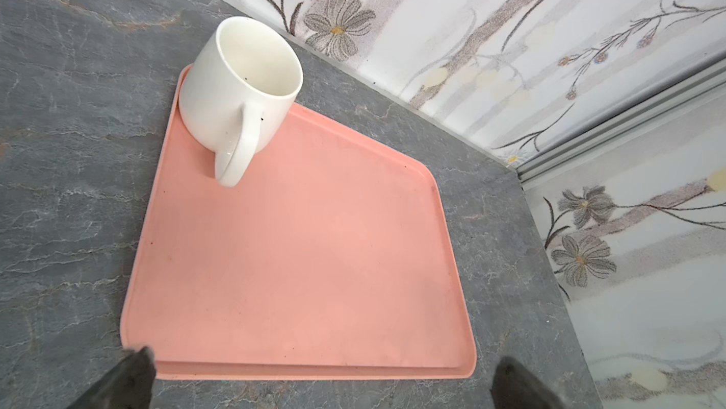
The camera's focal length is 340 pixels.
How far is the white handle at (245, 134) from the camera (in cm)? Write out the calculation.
Physical size ≈ 6.7 cm
Opposite edges: (219, 183), (260, 107)
Size in the image = √((260 - 219)² + (183 - 107)²) = 86 px
Distance from the camera = focal length × physical size / size in the image = 340 × 6.7 / 86 = 26.5 cm
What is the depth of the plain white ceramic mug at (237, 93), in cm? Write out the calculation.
Physical size ≈ 11.6 cm
Opposite edges: (203, 145), (277, 34)
Size in the image = √((277 - 203)² + (145 - 34)²) = 133 px
Distance from the camera = focal length × physical size / size in the image = 340 × 11.6 / 133 = 29.7 cm
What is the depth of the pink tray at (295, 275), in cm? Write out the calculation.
Physical size ≈ 26.7 cm
Opposite edges: (298, 104), (298, 379)
Size in the image = 379 - 104 = 275 px
Distance from the camera = focal length × physical size / size in the image = 340 × 26.7 / 275 = 33.0 cm
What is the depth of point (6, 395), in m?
0.18
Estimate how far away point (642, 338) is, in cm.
60.1
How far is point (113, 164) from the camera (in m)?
0.27
